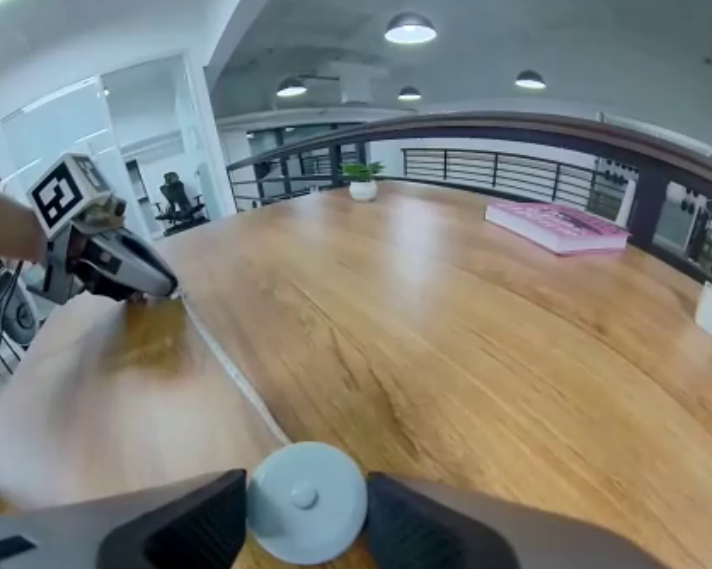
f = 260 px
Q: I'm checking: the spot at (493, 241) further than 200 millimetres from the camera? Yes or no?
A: yes
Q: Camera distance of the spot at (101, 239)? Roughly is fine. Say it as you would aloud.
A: two hundred one millimetres
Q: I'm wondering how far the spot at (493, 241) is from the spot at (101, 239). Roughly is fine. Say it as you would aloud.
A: four hundred ninety-one millimetres
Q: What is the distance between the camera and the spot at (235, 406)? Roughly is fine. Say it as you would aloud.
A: one hundred twenty-nine millimetres
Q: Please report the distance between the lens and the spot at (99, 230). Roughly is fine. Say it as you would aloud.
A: two hundred eight millimetres
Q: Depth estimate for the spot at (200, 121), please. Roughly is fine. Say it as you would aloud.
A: two thousand three hundred thirty-three millimetres
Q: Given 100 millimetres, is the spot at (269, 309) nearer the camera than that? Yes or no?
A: no
